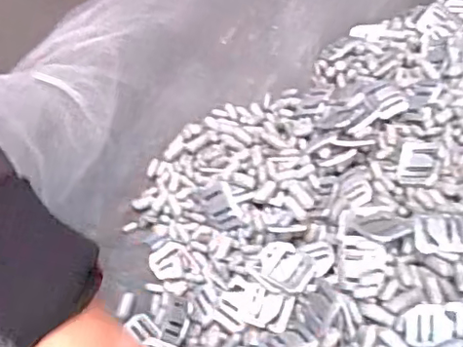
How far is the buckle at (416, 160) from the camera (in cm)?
42.1
